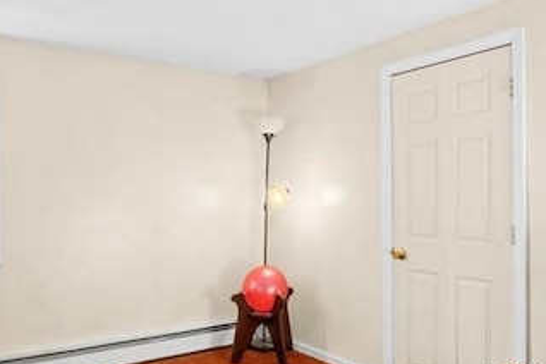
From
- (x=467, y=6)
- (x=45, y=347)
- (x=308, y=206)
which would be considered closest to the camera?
(x=467, y=6)

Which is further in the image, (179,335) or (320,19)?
(179,335)

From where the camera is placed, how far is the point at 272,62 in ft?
13.3

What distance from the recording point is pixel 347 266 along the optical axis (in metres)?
3.79

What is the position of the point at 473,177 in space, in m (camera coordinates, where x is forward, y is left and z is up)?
(3.00, -1.14, 0.02)

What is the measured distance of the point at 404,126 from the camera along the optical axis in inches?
134

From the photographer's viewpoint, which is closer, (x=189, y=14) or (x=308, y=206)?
(x=189, y=14)

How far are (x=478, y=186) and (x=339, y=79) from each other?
138 cm

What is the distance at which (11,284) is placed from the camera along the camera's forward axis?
3346 mm

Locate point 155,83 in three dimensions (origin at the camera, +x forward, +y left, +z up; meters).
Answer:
(4.01, 0.94, 0.78)

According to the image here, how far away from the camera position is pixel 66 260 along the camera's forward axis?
11.7 feet

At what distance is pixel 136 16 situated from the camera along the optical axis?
3010 millimetres

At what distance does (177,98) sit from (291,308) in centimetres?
199

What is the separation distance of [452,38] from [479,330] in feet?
5.60

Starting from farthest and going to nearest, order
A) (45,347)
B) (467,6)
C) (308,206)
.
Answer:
(308,206) > (45,347) > (467,6)

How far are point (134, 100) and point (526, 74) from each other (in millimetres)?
2661

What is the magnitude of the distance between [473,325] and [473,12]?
1.79m

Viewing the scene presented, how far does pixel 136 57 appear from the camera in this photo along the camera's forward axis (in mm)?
3877

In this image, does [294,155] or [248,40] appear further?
[294,155]

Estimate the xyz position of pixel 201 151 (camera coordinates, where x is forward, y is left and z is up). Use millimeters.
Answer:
(4242, 606, 250)

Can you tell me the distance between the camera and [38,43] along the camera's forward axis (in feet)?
11.4

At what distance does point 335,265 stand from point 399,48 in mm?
1622

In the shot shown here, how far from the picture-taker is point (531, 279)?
2706mm
